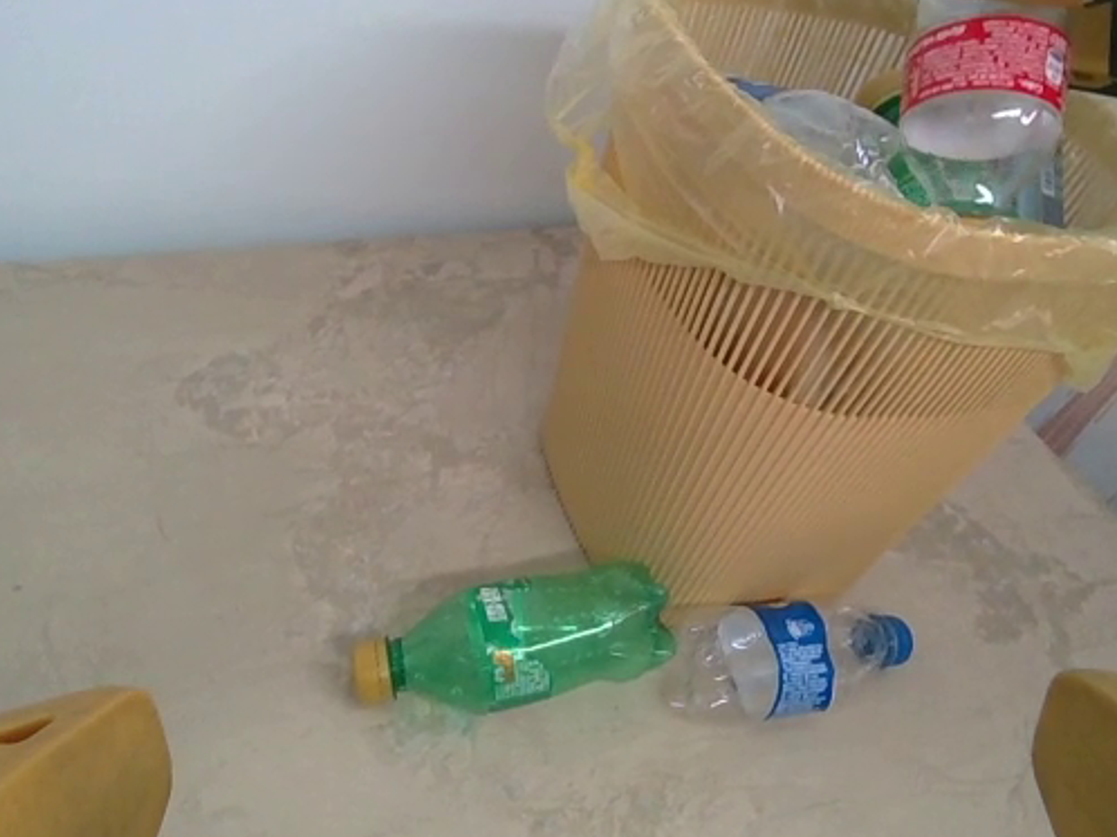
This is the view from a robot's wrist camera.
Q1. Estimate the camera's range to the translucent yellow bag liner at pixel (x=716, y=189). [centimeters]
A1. 32.4 centimeters.

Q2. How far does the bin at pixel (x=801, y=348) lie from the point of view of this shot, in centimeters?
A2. Estimated at 35.1 centimeters.

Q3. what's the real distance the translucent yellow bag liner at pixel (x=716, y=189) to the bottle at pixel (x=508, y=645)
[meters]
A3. Looks like 0.234 meters.

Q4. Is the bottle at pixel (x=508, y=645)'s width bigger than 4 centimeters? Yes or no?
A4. yes

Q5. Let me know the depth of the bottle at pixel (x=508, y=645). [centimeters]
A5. About 42.0 centimeters from the camera.

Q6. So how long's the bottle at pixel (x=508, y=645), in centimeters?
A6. Roughly 16.1 centimeters.

